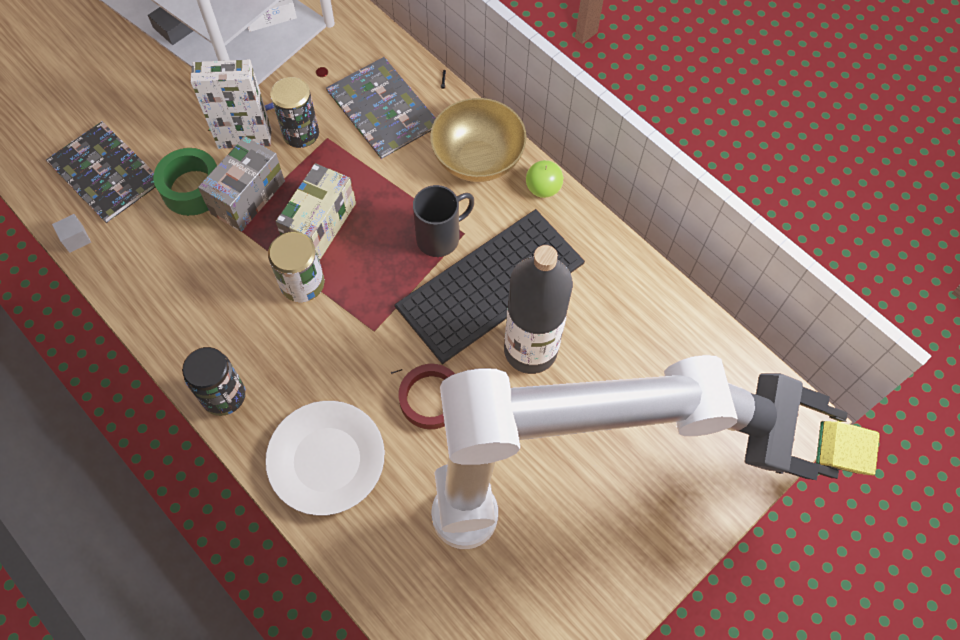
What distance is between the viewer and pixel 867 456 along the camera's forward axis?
1.317 metres

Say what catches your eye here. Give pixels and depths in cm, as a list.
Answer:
- keyboard (478, 287): 152.3 cm
- book (382, 107): 168.7 cm

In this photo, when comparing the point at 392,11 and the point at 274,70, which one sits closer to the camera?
the point at 274,70

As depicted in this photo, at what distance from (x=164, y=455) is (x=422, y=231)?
3.742ft

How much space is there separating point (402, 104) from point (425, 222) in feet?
1.085

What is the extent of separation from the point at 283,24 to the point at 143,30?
0.265 metres

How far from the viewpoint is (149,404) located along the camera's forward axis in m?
2.335

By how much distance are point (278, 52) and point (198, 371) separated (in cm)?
70.4

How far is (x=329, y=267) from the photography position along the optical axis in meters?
1.554

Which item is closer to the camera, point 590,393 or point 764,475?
point 590,393

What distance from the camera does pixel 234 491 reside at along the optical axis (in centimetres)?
224.3

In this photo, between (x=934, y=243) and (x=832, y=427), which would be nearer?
(x=832, y=427)

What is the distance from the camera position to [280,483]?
138.1 centimetres

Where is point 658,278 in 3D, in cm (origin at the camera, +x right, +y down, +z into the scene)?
(30.1, -7.0, 155.6)

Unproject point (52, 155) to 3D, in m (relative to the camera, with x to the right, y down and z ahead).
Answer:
(-0.755, -0.291, 1.632)

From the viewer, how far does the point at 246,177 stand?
1.528 meters

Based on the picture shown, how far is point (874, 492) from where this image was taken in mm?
2263

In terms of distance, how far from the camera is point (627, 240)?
5.204 feet
